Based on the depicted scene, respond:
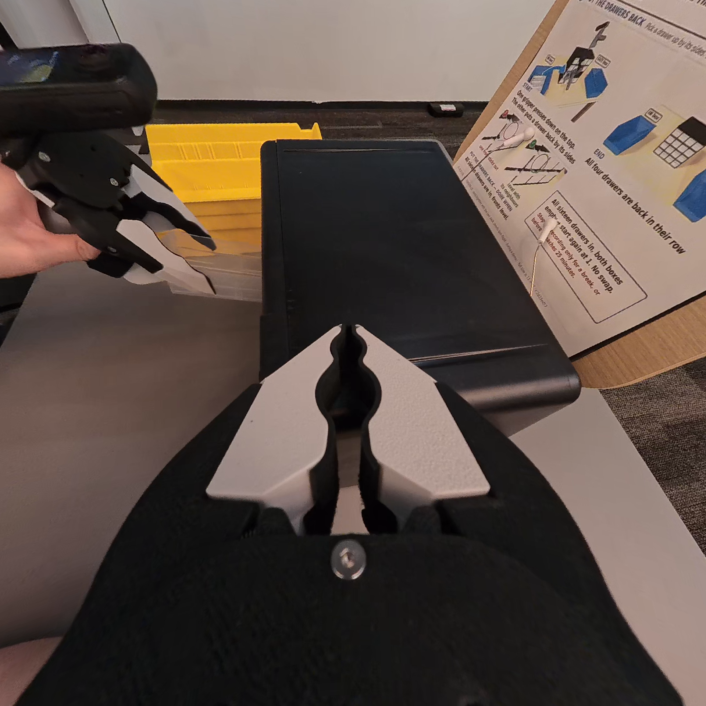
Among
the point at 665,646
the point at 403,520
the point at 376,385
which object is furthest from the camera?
the point at 665,646

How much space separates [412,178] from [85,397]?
0.424 m

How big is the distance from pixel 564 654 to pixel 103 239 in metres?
0.302

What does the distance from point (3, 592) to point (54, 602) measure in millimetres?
45

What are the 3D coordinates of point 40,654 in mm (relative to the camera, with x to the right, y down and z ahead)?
(-242, 234, 230)

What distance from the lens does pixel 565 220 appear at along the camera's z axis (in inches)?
10.08

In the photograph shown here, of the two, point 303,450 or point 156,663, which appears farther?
point 303,450

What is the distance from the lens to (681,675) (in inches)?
10.04

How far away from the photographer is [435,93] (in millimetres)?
2497

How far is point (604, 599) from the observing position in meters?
0.049

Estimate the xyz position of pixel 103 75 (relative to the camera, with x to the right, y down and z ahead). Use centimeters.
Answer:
(-13.3, -14.8, 15.8)

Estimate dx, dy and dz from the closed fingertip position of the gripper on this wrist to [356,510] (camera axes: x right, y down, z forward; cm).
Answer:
(0.6, 17.5, 15.1)

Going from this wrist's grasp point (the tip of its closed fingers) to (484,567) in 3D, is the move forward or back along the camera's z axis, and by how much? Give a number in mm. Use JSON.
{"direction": "back", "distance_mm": 104}

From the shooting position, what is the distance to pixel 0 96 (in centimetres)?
15.6

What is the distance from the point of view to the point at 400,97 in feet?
8.111

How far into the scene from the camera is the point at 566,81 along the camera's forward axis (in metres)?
0.264

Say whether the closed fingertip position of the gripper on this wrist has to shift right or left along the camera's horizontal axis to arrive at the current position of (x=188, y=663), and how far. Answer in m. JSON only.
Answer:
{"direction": "left", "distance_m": 0.020}

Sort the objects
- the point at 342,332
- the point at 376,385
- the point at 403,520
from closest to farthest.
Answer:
the point at 403,520 → the point at 376,385 → the point at 342,332

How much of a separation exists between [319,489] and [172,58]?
3.115 m

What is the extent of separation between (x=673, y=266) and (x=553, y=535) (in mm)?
237

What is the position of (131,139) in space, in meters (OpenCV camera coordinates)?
(-1.611, -1.549, 2.150)

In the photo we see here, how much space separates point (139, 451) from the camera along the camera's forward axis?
1.050ft

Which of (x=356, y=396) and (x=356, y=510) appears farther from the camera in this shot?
(x=356, y=510)

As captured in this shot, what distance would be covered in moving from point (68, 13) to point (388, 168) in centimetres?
282.3

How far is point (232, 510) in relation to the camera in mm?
62

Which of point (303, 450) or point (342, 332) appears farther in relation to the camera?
point (342, 332)

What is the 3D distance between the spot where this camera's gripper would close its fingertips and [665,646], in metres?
0.408
